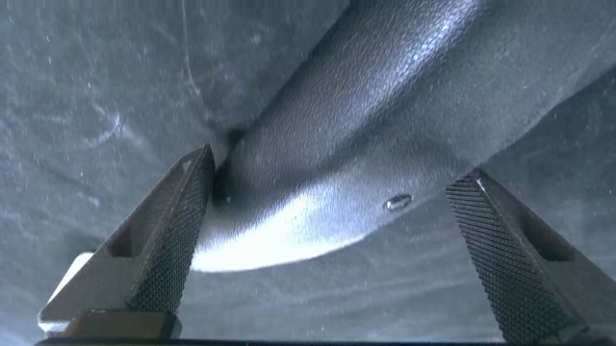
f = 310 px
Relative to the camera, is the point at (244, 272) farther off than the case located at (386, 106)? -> Yes.
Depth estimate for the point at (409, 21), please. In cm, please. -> 8 centimetres, roughly.
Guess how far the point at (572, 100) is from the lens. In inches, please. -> The point at (572, 100) sits about 4 inches away.
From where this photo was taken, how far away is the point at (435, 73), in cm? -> Close to 8 centimetres.
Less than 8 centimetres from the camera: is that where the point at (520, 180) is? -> No.
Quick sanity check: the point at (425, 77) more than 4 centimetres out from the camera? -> Yes.
